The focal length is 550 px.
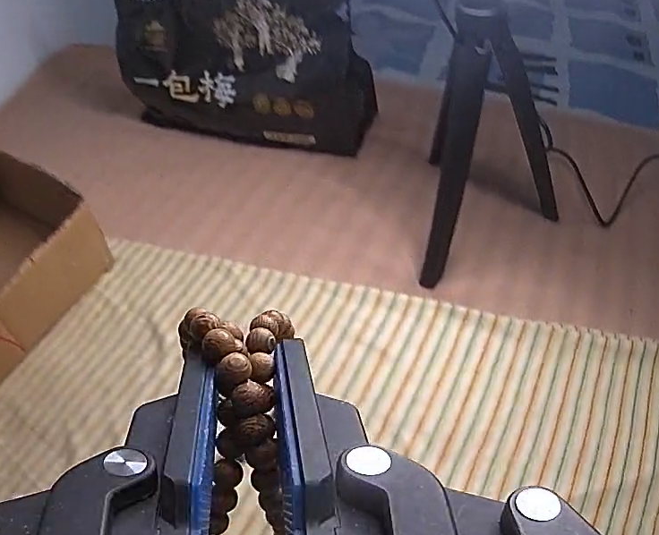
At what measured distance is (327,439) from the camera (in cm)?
9.0

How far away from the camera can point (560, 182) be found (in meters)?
0.417

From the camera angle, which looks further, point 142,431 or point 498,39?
point 498,39

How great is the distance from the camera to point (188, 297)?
14.23 inches

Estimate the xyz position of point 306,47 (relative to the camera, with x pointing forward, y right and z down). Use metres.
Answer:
(0.402, -0.015, -0.169)

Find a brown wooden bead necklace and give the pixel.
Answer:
(243,371)

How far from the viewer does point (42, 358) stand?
33.1 centimetres

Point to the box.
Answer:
(42, 246)

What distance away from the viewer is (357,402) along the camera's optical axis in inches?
11.94

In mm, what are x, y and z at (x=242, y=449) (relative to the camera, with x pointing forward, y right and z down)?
(112, -18, 39)

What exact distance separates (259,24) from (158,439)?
0.385m

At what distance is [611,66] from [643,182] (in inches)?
9.51

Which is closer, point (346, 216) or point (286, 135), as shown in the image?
point (346, 216)

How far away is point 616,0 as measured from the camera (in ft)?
2.322

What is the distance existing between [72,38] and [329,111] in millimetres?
452

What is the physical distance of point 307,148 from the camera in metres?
0.466

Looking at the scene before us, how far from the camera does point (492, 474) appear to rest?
0.267 metres
